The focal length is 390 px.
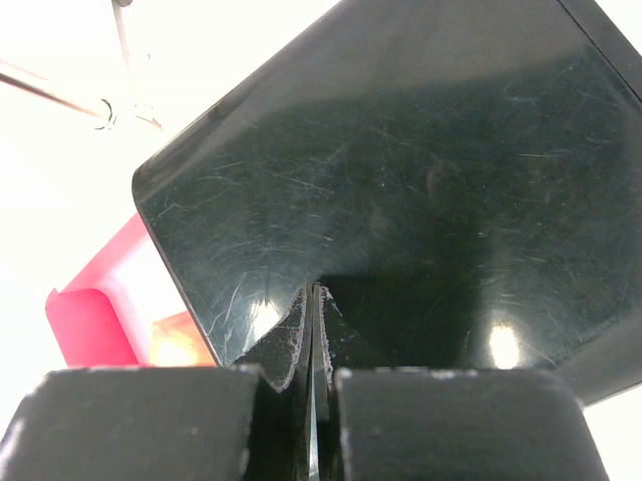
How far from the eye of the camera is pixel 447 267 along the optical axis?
14.0cm

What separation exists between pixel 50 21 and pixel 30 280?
0.278 meters

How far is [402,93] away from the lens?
0.146 metres

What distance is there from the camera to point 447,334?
5.47 inches

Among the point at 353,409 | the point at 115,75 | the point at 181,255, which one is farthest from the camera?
the point at 115,75

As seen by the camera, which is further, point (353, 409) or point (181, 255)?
point (181, 255)

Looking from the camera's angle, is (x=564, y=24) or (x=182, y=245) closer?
(x=564, y=24)

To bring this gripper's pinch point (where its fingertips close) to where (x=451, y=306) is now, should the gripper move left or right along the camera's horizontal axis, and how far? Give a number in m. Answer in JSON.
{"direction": "right", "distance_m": 0.049}

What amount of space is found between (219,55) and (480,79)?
1.021 feet

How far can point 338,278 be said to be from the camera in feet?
0.497

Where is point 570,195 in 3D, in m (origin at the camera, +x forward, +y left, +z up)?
(0.129, -0.083, 0.015)

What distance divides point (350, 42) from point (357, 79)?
0.051ft

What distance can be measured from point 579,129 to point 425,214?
56 mm

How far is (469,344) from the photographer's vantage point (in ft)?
0.449

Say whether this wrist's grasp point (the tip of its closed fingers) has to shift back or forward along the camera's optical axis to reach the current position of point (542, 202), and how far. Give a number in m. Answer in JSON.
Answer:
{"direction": "back", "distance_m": 0.018}

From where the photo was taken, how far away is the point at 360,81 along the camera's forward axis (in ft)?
0.496

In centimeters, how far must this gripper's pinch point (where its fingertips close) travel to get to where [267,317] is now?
2.5

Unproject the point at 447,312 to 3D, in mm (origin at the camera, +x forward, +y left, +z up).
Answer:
(139, -46, -25)

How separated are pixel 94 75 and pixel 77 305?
0.212 metres

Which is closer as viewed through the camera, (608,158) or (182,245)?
(608,158)

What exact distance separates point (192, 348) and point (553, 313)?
0.170 metres

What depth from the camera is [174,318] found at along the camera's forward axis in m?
0.224

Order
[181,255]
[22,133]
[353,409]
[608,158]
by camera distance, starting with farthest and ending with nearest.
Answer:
[22,133] > [181,255] > [608,158] > [353,409]

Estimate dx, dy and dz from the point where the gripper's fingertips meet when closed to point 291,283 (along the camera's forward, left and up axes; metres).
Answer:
(0.009, 0.009, 0.004)

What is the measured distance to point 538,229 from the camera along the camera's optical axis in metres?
0.131

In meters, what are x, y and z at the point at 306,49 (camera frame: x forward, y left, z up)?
(0.161, 0.005, 0.079)

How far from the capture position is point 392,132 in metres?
0.147
